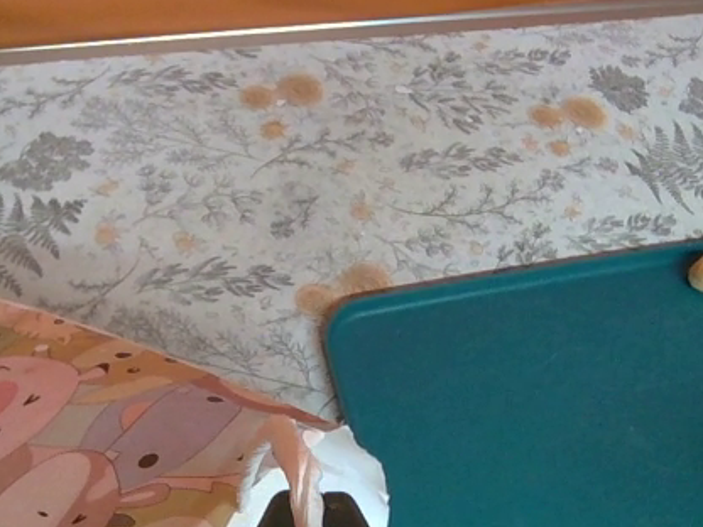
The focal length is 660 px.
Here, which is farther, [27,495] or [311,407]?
[311,407]

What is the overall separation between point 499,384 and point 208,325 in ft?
0.660

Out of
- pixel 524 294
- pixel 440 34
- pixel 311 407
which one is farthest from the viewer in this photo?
pixel 440 34

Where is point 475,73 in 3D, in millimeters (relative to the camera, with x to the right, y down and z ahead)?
(114, -176, 632)

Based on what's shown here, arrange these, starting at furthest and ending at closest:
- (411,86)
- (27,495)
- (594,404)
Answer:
(411,86), (594,404), (27,495)

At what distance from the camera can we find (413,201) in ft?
1.750

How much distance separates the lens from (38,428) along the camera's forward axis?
231 mm

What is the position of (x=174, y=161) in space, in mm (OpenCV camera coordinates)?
(-140, -81, 516)

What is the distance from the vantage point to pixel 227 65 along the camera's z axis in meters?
0.585

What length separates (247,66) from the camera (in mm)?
588

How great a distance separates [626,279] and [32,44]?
54.1 centimetres

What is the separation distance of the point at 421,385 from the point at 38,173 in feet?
1.068

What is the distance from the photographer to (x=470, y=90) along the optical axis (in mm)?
618

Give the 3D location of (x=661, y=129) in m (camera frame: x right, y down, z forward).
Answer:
(0.282, -0.122, 0.630)

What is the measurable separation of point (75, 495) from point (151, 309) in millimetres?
247

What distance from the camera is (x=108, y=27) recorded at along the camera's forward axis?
593 millimetres

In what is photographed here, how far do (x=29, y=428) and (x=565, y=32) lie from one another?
2.080 feet

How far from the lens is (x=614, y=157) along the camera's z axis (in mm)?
599

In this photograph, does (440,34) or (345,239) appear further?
(440,34)

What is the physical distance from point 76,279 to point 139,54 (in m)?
0.234

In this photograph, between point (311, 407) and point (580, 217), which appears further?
point (580, 217)

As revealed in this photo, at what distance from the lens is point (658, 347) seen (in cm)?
49.0

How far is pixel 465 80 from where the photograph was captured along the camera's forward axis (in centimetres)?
62.4
